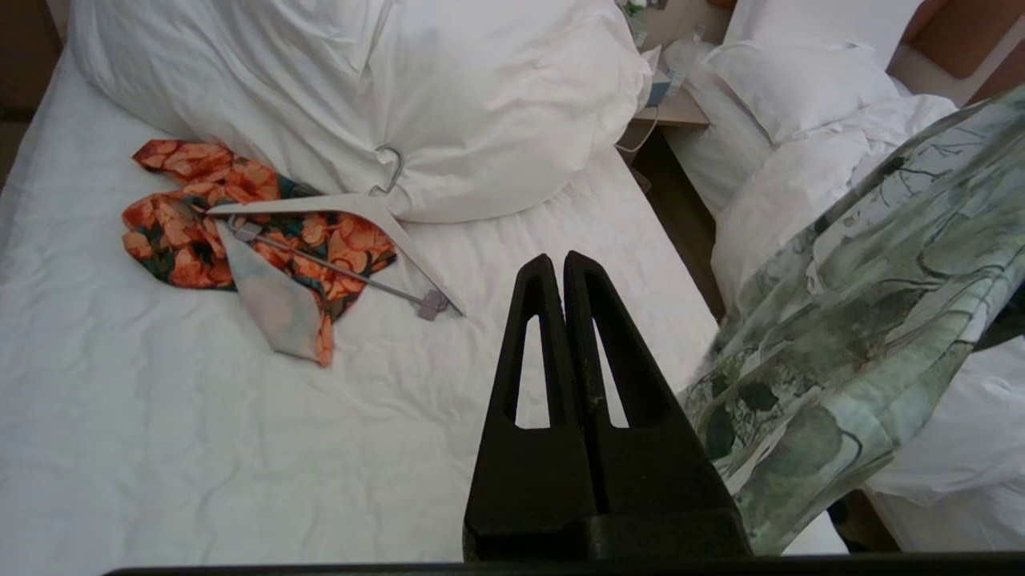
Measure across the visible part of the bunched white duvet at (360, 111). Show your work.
Actual span ≈ 97.9 cm
Endpoints: (126, 111), (633, 111)
Span in the image = 633 − 126 = 507 px
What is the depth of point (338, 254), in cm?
87.2
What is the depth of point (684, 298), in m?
1.04
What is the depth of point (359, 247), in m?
0.89
